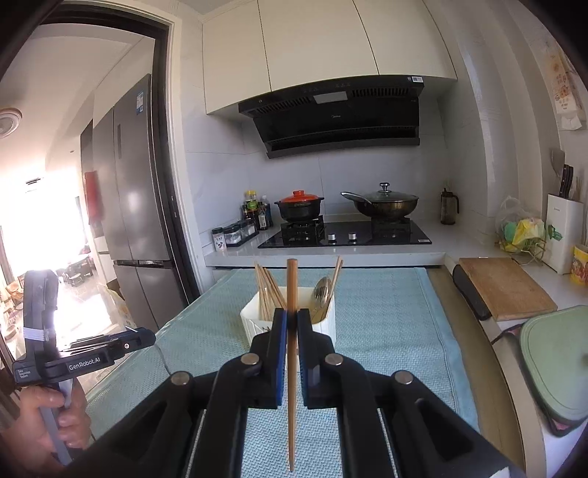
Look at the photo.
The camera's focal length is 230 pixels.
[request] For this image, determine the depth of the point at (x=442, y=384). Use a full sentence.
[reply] In camera coordinates, the point at (x=442, y=384) has a depth of 11.3 inches.
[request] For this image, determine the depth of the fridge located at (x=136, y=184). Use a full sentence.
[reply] In camera coordinates, the fridge located at (x=136, y=184) has a depth of 38.0 inches.
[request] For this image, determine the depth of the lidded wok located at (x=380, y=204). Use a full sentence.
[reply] In camera coordinates, the lidded wok located at (x=380, y=204) has a depth of 34.0 inches.
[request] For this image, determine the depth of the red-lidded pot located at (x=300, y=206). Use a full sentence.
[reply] In camera coordinates, the red-lidded pot located at (x=300, y=206) has a depth of 41.4 inches.
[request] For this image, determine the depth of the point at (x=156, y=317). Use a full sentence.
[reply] In camera coordinates, the point at (x=156, y=317) has a depth of 51.3 inches.
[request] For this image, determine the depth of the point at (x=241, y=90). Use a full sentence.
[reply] In camera coordinates, the point at (x=241, y=90) has a depth of 34.7 inches.
